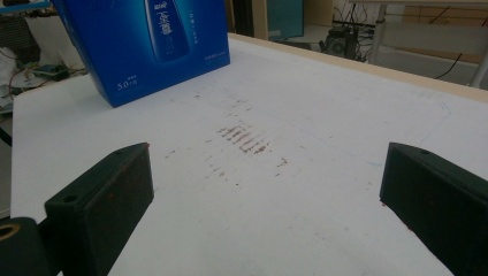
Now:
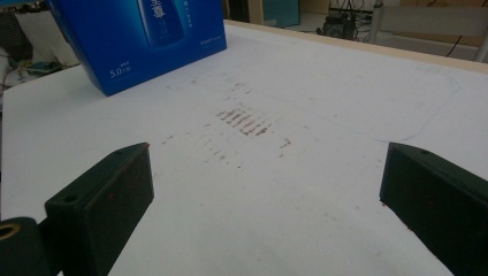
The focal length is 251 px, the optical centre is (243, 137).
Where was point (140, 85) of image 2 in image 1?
[146, 98]
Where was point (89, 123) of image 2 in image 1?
[95, 134]
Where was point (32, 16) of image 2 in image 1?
[42, 20]
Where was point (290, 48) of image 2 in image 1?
[291, 66]
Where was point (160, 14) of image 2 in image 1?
[167, 31]
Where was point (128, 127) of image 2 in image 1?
[132, 139]
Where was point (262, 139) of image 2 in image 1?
[260, 157]
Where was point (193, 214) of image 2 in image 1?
[192, 229]
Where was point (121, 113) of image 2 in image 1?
[126, 125]
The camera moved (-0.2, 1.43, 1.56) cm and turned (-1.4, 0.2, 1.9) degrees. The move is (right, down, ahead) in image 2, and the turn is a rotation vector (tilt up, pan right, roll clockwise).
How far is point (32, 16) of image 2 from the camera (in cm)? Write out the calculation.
Same point in image 1: (42, 20)
Lens distortion: small
Corrected for the turn = (42, 20) rotated by (1.4, -0.2, -1.9) degrees = (34, 19)
Shift in y = 19 − 16 = 3 px, too small to triangulate
Estimated depth ≈ 184.2 cm
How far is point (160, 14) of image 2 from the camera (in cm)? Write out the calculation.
Same point in image 1: (167, 31)
Lens distortion: small
Corrected for the turn = (167, 31) rotated by (1.4, -0.2, -1.9) degrees = (162, 26)
Shift in y = 26 − 14 = 12 px
Pixels from centre = 26 − 137 = -111 px
Depth = (focal length × move down − pixels from centre × move ahead) / shift = (251 × 1.43 − (-111) × 1.56) / 12 = (358.93 − (-173.16)) / 12 = 532.09 / 12 = 44.3 cm
